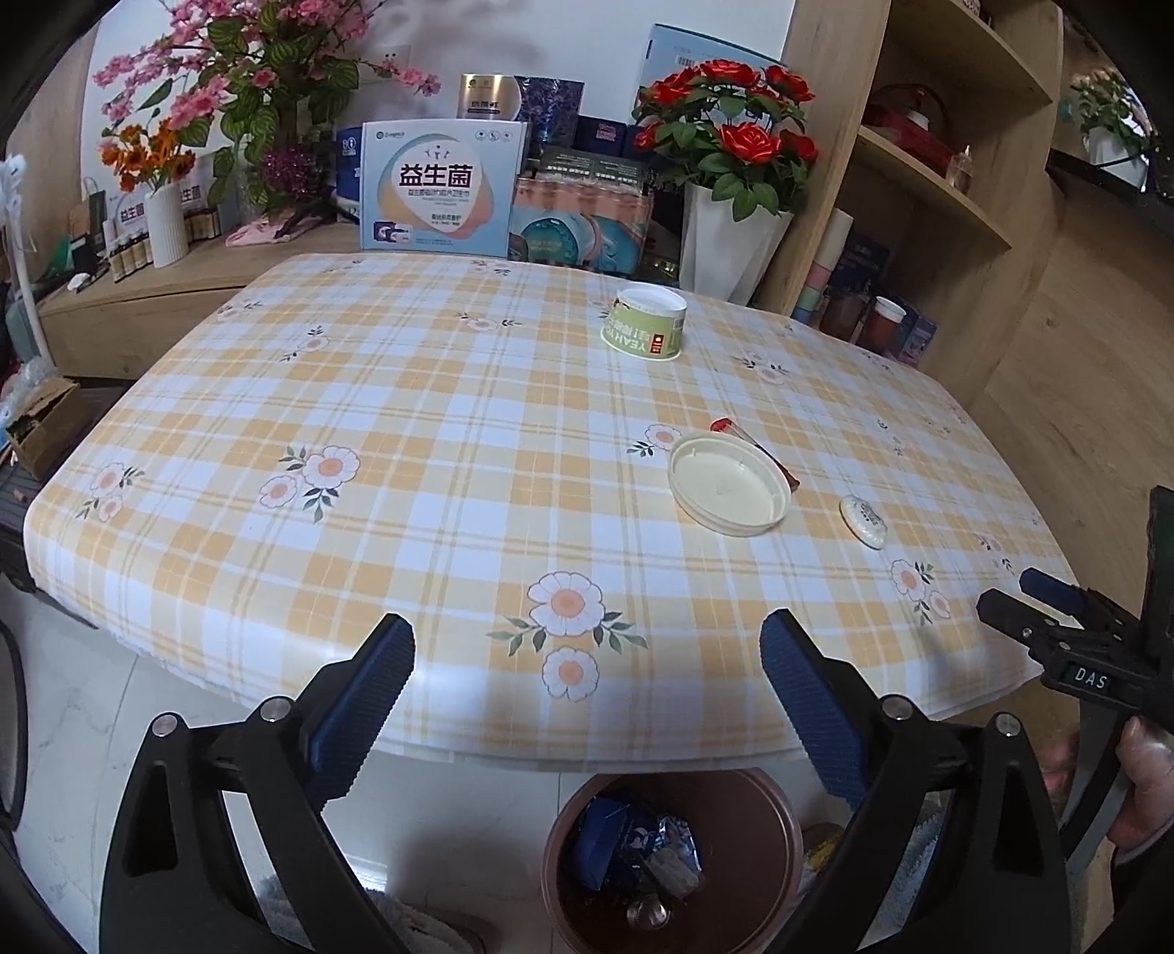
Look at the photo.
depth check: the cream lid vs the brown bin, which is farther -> The brown bin
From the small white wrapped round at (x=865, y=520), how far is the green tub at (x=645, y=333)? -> Roughly 26.0 cm
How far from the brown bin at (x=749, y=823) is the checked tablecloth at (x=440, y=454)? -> Roughly 50.4 cm
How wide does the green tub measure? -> Roughly 7.6 cm
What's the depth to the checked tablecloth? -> Roughly 28.5 cm
